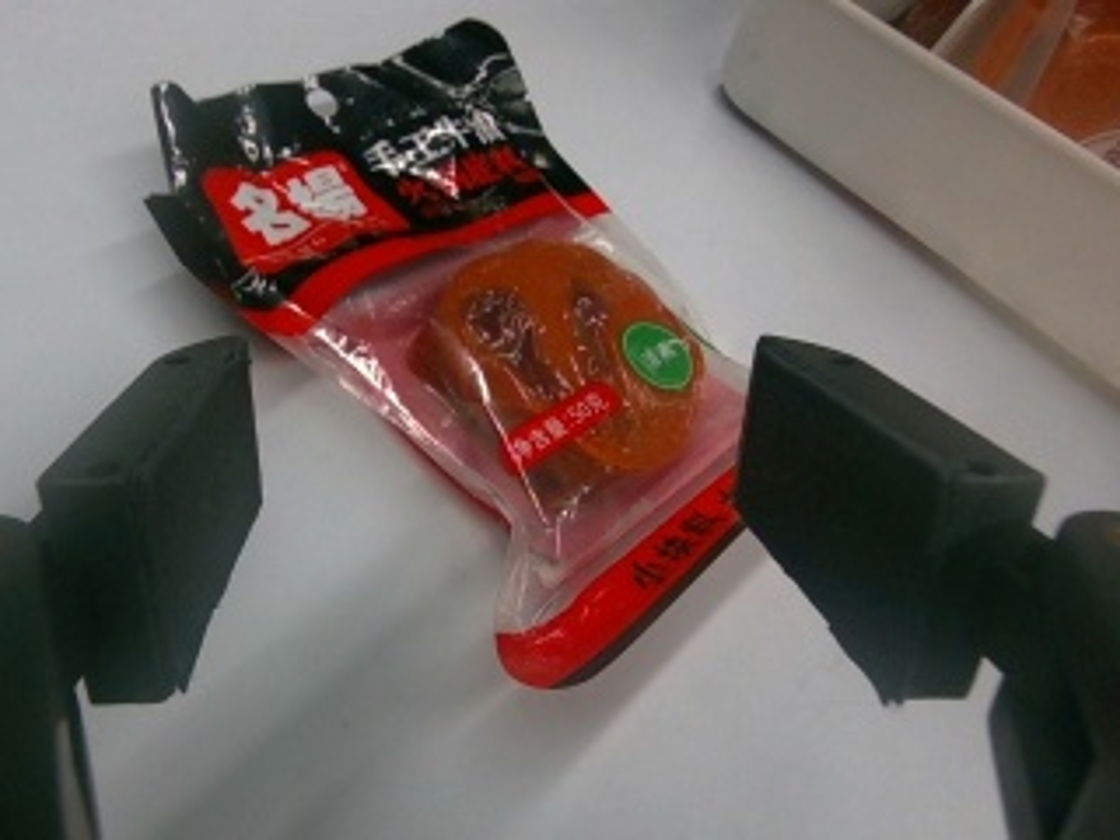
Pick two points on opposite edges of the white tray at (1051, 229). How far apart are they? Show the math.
Real size ≈ 4.5 cm
Edges: (945, 257), (1041, 128)
Apparent size = √((1041 - 945)² + (257 - 128)²) = 161 px
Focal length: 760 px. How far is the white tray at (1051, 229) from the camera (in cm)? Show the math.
Depth = focal length · real size / apparent size = 760 · 4.5 / 161 = 21.2 cm
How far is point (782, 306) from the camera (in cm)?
22.0
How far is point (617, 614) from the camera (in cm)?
13.1
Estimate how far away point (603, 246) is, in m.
0.202
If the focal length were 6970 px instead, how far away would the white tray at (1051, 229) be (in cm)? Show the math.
Depth = focal length · real size / apparent size = 6970 · 4.5 / 161 = 194.8 cm
